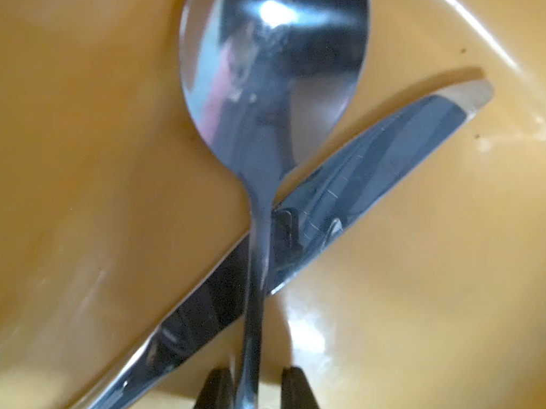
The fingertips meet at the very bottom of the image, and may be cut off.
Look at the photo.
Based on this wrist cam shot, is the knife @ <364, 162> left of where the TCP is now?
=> no
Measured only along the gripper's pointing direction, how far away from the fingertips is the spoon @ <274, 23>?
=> about 11 mm
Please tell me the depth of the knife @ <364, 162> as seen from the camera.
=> about 81 mm
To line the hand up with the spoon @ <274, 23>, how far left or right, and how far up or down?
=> right: 5 mm; up: 82 mm
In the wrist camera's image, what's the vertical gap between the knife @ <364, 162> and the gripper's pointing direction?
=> up: 55 mm
